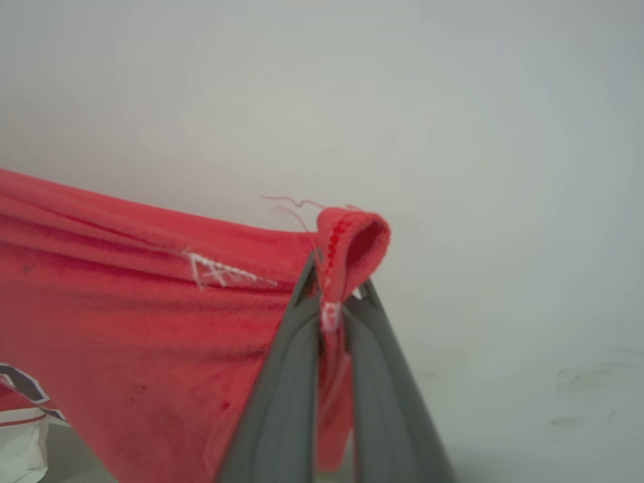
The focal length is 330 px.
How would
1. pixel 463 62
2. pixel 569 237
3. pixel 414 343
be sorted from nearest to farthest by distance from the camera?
pixel 463 62, pixel 569 237, pixel 414 343

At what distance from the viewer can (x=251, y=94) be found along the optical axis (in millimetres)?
272

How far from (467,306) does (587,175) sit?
0.559 ft

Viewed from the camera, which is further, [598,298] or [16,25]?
[598,298]

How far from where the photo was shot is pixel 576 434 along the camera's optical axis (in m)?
0.449

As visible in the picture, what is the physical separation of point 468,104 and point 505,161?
6.1 cm

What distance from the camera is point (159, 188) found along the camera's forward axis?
31.9cm

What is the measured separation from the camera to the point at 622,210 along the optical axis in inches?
11.48

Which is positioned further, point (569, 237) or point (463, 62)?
point (569, 237)

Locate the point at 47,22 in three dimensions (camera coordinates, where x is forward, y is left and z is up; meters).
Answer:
(0.259, 0.222, 0.177)

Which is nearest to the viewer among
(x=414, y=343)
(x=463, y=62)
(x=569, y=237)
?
(x=463, y=62)

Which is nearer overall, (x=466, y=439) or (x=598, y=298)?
(x=598, y=298)

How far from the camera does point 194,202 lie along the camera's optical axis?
32.3 cm

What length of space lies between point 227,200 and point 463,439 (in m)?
0.469

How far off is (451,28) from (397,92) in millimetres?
58

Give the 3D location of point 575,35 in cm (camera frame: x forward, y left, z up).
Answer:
(24.1, -19.9, 16.1)

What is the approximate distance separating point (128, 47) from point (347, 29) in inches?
6.92

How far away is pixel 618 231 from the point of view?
0.986 feet

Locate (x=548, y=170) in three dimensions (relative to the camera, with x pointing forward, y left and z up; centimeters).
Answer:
(28.0, -20.0, 6.3)

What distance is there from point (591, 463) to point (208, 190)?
0.681 meters

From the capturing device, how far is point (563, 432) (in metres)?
0.449

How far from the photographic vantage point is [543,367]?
39.2 cm

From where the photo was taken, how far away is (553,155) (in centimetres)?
27.4
